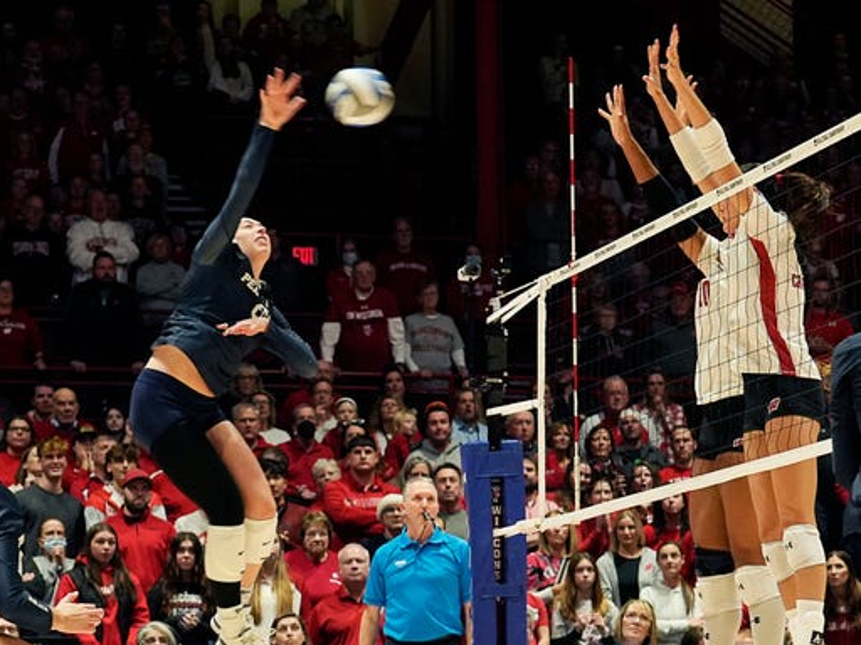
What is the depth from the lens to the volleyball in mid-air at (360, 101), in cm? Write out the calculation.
Opposite edges: (324, 97), (395, 97)
Physical span across the line of sight ≈ 33.0 cm
Apparent span = 395 - 324 = 71 px
Focal length ≈ 1880 px
Distance from the camera = focal length * physical span / apparent span = 1880 * 33.0 / 71 = 873.8 cm
